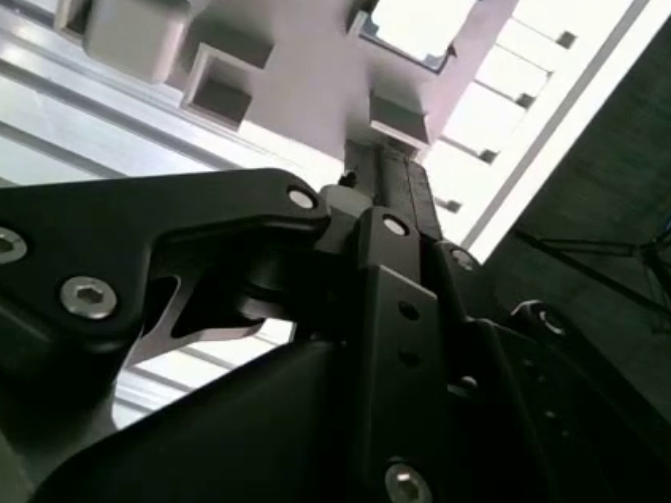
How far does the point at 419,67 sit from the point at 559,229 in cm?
113.2

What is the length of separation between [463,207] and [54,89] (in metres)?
0.259

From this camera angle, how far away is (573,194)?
1320 millimetres

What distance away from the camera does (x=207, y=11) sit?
1.087 ft

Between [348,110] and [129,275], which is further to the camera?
[348,110]

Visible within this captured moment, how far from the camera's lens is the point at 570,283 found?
1.419 metres

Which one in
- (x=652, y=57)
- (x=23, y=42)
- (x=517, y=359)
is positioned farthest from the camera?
(x=652, y=57)

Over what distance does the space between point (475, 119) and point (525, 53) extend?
0.047 meters

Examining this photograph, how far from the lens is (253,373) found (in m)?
0.082

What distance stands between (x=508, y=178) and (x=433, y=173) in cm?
4.7

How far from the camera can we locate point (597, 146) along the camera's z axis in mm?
1259

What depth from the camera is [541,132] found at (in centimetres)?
37.0

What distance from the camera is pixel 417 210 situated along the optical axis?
0.474 feet

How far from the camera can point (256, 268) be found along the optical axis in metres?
0.112

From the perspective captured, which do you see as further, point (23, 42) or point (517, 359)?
point (23, 42)

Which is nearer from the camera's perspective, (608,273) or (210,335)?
(210,335)

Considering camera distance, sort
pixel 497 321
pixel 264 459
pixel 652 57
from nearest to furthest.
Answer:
pixel 264 459 < pixel 497 321 < pixel 652 57

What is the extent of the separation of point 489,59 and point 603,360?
26.2 cm

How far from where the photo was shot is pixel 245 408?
0.247 feet

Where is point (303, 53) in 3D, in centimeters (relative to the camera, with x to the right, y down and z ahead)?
(-1.7, -10.9, 34.2)

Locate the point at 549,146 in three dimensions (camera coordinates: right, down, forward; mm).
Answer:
(129, -63, 374)

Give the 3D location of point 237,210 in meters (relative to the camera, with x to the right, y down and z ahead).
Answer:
(-0.016, -0.007, 0.105)

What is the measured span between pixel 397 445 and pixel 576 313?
150.5 centimetres
